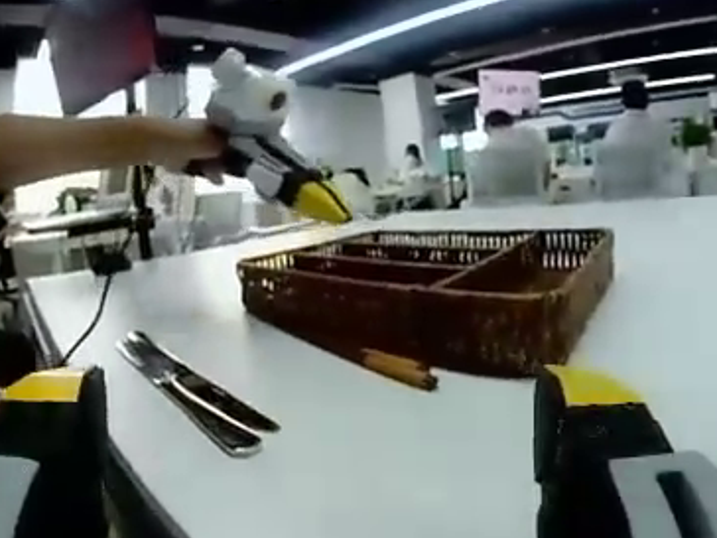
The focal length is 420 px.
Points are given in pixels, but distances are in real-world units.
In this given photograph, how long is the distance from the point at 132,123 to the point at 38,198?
3.748 m

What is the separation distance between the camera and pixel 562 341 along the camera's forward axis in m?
0.240

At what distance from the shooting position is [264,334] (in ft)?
1.229

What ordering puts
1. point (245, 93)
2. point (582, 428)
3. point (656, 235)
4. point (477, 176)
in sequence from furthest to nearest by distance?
point (477, 176) > point (656, 235) > point (245, 93) > point (582, 428)

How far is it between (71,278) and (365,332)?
24.18 inches

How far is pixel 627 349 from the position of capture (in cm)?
24.7

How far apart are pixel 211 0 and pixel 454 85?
333.5 centimetres

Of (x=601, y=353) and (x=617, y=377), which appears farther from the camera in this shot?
(x=601, y=353)

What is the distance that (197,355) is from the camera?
12.86 inches

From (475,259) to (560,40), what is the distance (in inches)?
178.09

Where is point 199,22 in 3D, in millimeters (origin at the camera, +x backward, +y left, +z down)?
(-3203, 1465, -2278)

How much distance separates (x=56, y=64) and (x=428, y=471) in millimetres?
1436

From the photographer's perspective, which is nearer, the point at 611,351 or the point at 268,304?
the point at 611,351

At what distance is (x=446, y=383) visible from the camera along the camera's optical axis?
0.259 m

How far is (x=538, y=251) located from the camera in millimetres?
448

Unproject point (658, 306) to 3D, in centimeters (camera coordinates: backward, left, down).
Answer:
(-30.3, -26.9, 4.7)

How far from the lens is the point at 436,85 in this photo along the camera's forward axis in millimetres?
5146

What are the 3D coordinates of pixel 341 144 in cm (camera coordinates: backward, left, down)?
(-520.6, 20.3, -159.5)

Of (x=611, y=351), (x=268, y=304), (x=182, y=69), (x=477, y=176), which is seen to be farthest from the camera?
(x=182, y=69)

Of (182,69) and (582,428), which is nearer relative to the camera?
(582,428)

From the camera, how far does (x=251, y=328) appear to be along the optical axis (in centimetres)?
39.5

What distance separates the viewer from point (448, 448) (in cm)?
19.1

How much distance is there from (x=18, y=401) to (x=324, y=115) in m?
5.372
